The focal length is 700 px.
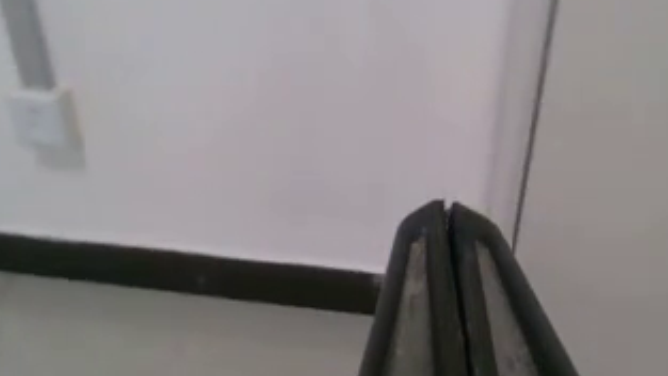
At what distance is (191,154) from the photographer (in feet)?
3.30

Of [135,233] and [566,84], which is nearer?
[566,84]

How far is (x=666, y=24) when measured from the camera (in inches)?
20.51

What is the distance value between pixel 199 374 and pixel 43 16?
51.4 centimetres

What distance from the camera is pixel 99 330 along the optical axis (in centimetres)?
105.4

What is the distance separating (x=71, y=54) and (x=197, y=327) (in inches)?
16.40

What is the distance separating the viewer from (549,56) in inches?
21.54

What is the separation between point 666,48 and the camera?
52.9 centimetres

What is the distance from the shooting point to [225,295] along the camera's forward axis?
1102mm

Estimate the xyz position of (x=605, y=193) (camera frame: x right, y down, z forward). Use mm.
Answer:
(237, 4, 596)

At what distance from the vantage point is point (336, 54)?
89.4 centimetres

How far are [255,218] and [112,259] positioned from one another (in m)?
0.25

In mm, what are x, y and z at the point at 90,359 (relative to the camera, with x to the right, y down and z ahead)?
(-347, 247, 1008)

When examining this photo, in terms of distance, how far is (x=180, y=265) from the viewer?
1089mm

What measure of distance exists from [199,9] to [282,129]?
18.0 cm

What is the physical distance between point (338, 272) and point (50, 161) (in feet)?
1.47

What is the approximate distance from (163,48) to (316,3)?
213 mm

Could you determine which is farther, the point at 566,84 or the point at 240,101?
the point at 240,101

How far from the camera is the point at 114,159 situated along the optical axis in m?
1.03

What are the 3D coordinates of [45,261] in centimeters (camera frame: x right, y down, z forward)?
(-45.4, 11.9, 113.6)

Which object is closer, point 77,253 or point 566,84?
point 566,84
